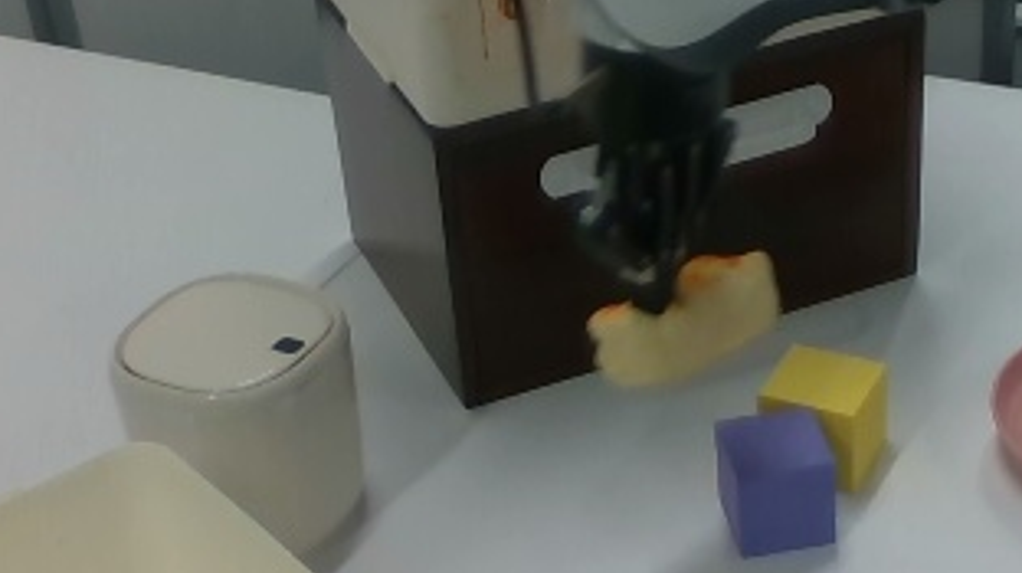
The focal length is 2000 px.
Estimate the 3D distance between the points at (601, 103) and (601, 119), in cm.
0.9
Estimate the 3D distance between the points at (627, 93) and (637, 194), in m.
0.06
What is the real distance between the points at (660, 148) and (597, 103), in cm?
4.6
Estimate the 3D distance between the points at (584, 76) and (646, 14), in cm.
18.7
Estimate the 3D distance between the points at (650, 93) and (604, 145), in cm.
4.4
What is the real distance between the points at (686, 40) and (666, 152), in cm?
21.4
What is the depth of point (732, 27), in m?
0.80
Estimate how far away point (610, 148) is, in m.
1.00
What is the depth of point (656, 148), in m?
1.01
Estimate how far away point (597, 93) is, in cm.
98.9
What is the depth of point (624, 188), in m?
1.01
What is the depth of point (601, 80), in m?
0.98
